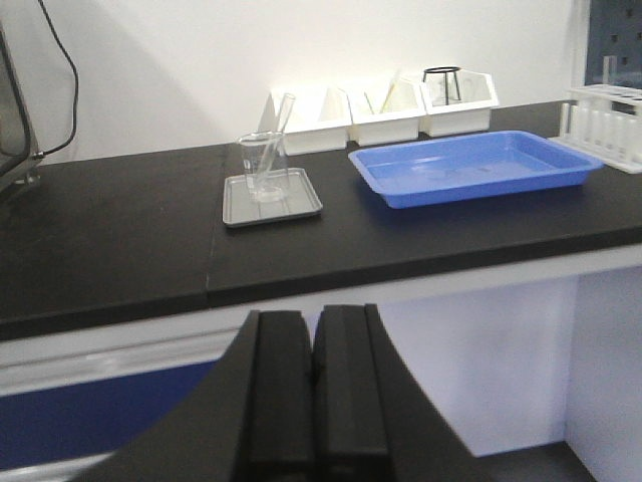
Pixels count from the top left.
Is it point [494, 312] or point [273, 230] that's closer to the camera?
Point [273, 230].
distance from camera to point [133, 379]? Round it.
60 centimetres.
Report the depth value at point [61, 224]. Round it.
80 centimetres.
